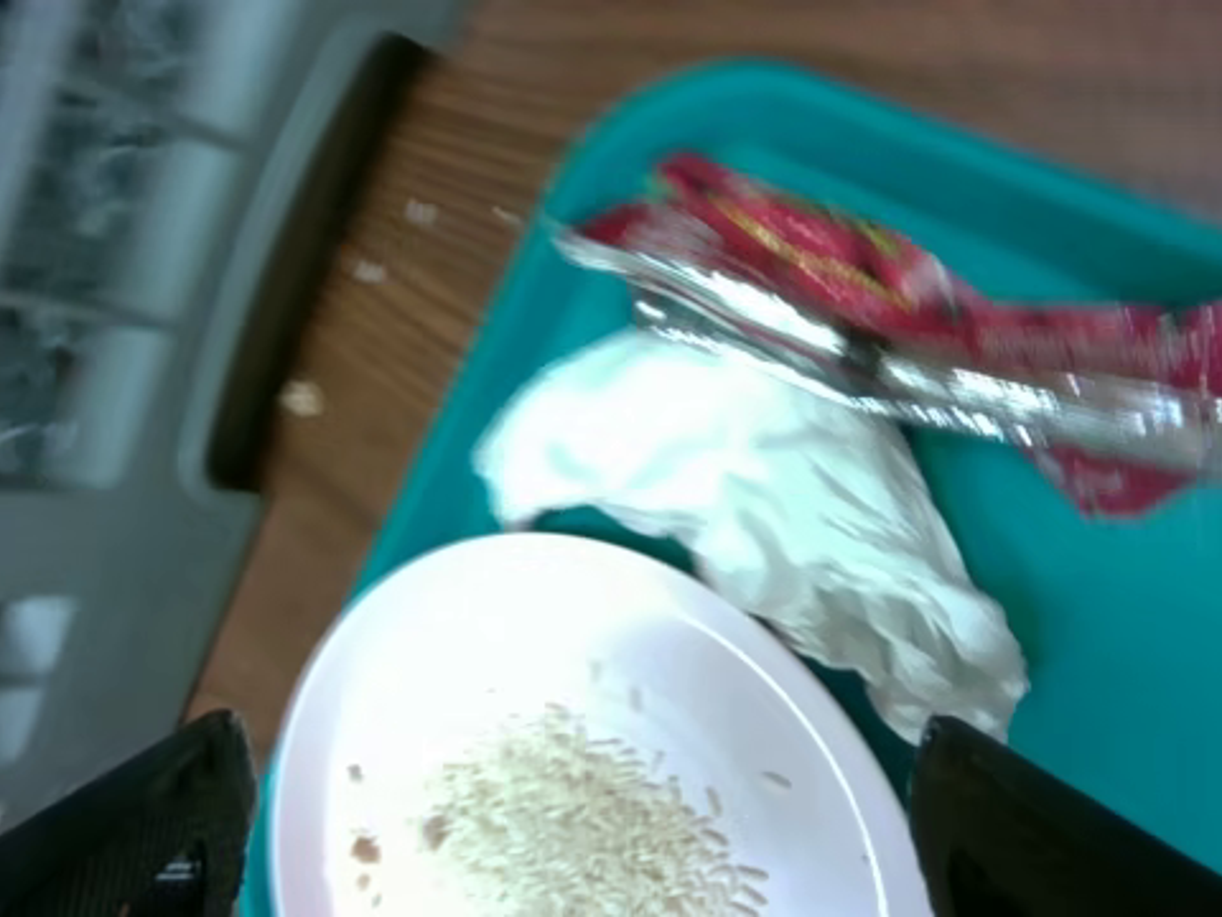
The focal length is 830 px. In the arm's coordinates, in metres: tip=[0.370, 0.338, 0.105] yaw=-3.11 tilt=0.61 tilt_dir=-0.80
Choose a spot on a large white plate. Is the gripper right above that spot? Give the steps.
Large white plate: pixel (469, 645)
Going straight down, the gripper lands at: (767, 620)
Offset right in the image ≈ -0.086 m
Offset up in the image ≈ -0.016 m
Image right, in the arm's axes = (cos(yaw), sin(yaw)) = (cos(-3.11), sin(-3.11)) = (-1.000, -0.032)
Image up, in the arm's axes = (-sin(yaw), cos(yaw)) = (0.032, -1.000)
Move = offset right · image right + offset up · image up = -0.086 · (-1.000, -0.032) + (-0.016) · (0.032, -1.000) = (0.085, 0.019) m
New position = tip + move = (0.370, 0.338) + (0.085, 0.019) = (0.455, 0.357) m
Length of the move = √(0.085² + 0.019²) = 0.087 m
Lined up (within 0.02 m)? 0.087 ≥ 0.02, so no
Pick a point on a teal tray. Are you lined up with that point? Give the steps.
Teal tray: pixel (1205, 615)
Going straight down, the gripper lands at: (767, 620)
Offset right in the image ≈ 0.082 m
Offset up in the image ≈ 0.004 m
Image right, in the arm's axes = (cos(yaw), sin(yaw)) = (cos(-3.11), sin(-3.11)) = (-1.000, -0.032)
Image up, in the arm's axes = (-sin(yaw), cos(yaw)) = (0.032, -1.000)
Move = offset right · image right + offset up · image up = 0.082 · (-1.000, -0.032) + 0.004 · (0.032, -1.000) = (-0.082, -0.007) m
New position = tip + move = (0.370, 0.338) + (-0.082, -0.007) = (0.288, 0.331) m
Length of the move = √((-0.082)² + (-0.007)²) = 0.082 m
Lined up (within 0.02 m)? 0.082 ≥ 0.02, so no
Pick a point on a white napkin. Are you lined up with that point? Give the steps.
White napkin: pixel (650, 434)
Going straight down, the gripper lands at: (767, 620)
Offset right in the image ≈ -0.027 m
Offset up in the image ≈ 0.041 m
Image right, in the arm's axes = (cos(yaw), sin(yaw)) = (cos(-3.11), sin(-3.11)) = (-1.000, -0.032)
Image up, in the arm's axes = (-sin(yaw), cos(yaw)) = (0.032, -1.000)
Move = offset right · image right + offset up · image up = -0.027 · (-1.000, -0.032) + 0.041 · (0.032, -1.000) = (0.028, -0.040) m
New position = tip + move = (0.370, 0.338) + (0.028, -0.040) = (0.398, 0.298) m
Length of the move = √(0.028² + (-0.040)²) = 0.049 m
Lined up (within 0.02 m)? 0.049 ≥ 0.02, so no
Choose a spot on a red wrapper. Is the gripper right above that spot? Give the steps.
Red wrapper: pixel (843, 266)
Going straight down, the gripper lands at: (767, 620)
Offset right in the image ≈ 0.015 m
Offset up in the image ≈ 0.077 m
Image right, in the arm's axes = (cos(yaw), sin(yaw)) = (cos(-3.11), sin(-3.11)) = (-1.000, -0.032)
Image up, in the arm's axes = (-sin(yaw), cos(yaw)) = (0.032, -1.000)
Move = offset right · image right + offset up · image up = 0.015 · (-1.000, -0.032) + 0.077 · (0.032, -1.000) = (-0.013, -0.077) m
New position = tip + move = (0.370, 0.338) + (-0.013, -0.077) = (0.357, 0.261) m
Length of the move = √((-0.013)² + (-0.077)²) = 0.078 m
Lined up (within 0.02 m)? 0.078 ≥ 0.02, so no
